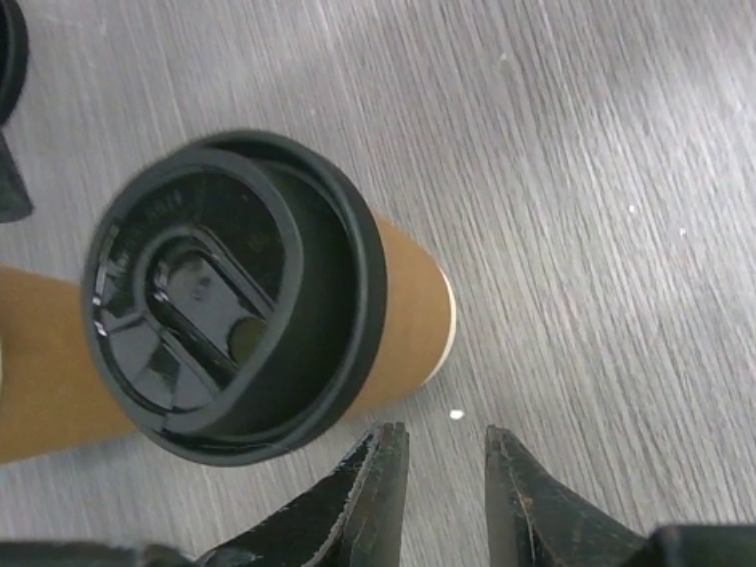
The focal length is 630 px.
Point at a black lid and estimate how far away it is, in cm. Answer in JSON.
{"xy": [236, 285], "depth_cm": 14.8}
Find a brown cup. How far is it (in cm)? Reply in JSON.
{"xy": [58, 405], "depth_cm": 23.0}
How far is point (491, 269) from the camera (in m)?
0.235
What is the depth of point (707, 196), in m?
0.207
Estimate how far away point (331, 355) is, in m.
0.153
